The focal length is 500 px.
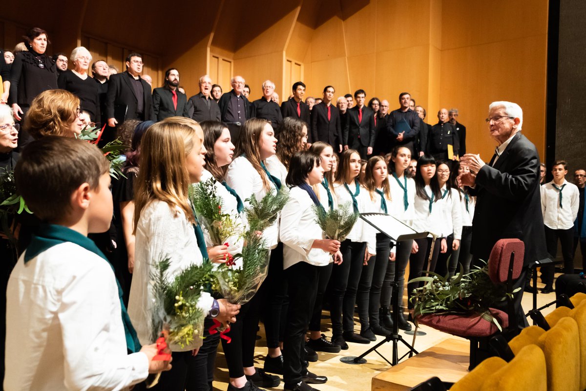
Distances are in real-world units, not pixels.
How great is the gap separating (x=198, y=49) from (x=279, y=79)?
1868mm

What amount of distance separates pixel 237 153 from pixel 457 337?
7.94 feet

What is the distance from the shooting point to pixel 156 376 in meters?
1.29

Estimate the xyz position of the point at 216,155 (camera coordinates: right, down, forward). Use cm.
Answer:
(-41, -21, 268)

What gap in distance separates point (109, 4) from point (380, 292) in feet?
27.9

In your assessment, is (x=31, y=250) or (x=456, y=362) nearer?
(x=31, y=250)

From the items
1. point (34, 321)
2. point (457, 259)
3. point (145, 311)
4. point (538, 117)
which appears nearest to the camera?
point (34, 321)

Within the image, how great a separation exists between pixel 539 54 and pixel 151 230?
10.3 metres

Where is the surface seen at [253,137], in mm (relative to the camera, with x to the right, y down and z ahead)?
(-255, -373, 3217)

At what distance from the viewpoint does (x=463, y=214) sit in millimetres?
6109

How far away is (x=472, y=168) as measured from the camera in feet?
10.5

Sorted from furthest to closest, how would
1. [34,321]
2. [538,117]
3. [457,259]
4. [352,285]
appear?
[538,117], [457,259], [352,285], [34,321]

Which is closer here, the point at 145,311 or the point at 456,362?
the point at 145,311

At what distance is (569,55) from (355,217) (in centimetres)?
842

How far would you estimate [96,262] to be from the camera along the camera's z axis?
1.12 metres

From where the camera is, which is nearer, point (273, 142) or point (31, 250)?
point (31, 250)

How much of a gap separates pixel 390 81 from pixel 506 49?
8.02ft

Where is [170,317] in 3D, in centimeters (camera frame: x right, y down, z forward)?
(-32, 32, 133)

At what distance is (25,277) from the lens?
3.61 feet

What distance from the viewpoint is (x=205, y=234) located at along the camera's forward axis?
210cm

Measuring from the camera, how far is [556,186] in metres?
7.51

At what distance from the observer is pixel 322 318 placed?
5051 millimetres

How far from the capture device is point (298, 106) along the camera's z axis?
8742mm
